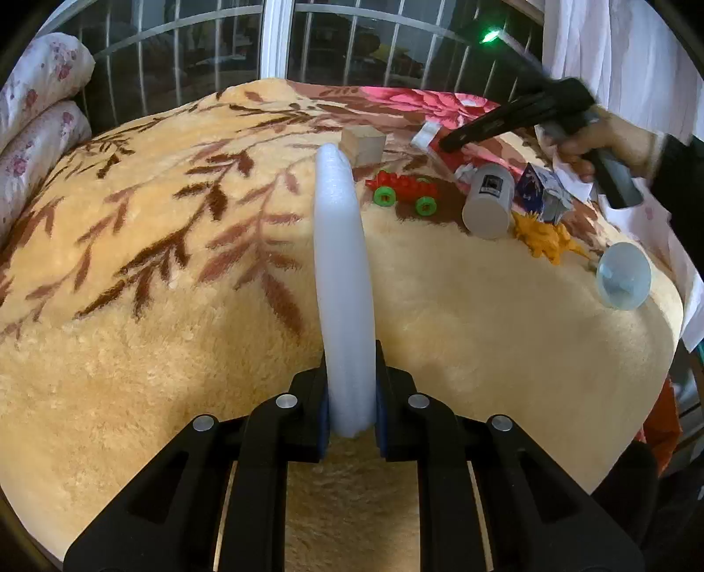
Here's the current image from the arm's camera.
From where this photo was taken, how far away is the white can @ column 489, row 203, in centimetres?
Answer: 20.9 cm
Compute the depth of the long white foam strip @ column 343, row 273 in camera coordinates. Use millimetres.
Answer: 89 mm
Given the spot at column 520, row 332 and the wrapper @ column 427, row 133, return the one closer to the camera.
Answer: the spot at column 520, row 332
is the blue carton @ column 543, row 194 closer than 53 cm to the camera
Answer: yep
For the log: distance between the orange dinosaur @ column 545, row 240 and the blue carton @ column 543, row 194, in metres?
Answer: 0.070 m
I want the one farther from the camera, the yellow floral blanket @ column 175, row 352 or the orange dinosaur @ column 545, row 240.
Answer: the orange dinosaur
